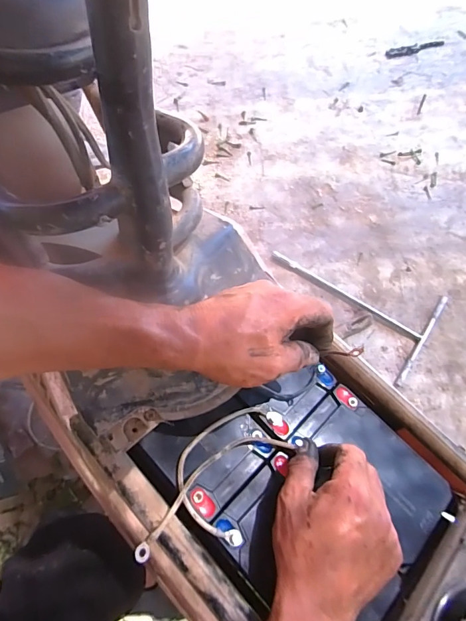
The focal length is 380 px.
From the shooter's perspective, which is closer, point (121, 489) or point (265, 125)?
point (121, 489)

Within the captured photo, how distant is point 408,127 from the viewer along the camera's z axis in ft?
2.590

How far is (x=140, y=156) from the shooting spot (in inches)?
9.38

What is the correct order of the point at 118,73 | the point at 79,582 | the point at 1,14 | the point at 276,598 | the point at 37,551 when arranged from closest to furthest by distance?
the point at 118,73, the point at 1,14, the point at 276,598, the point at 79,582, the point at 37,551

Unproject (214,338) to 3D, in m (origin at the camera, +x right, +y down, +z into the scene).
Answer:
(-0.013, 0.019, 0.266)

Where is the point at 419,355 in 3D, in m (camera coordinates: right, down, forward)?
(0.311, 0.076, 0.632)

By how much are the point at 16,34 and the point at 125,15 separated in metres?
0.106

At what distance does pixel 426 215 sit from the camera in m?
0.718

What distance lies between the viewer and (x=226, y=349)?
0.868ft

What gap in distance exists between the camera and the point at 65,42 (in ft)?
0.807

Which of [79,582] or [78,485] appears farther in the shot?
[78,485]

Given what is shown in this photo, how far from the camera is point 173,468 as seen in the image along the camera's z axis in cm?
34.0

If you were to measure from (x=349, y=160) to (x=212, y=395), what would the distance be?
2.010 feet

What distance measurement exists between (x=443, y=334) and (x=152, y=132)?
0.599 m

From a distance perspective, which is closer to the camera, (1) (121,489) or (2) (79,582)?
(1) (121,489)

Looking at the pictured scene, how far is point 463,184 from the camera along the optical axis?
2.422 ft

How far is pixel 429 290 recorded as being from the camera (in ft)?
2.199

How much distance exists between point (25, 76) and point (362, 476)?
0.371m

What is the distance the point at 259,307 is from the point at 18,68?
220 millimetres

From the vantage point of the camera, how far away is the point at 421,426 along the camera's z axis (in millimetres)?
379

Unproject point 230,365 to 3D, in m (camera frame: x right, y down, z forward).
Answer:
(-0.002, 0.039, 0.266)

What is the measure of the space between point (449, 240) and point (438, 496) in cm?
49.9

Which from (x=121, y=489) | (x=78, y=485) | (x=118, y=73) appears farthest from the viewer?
(x=78, y=485)
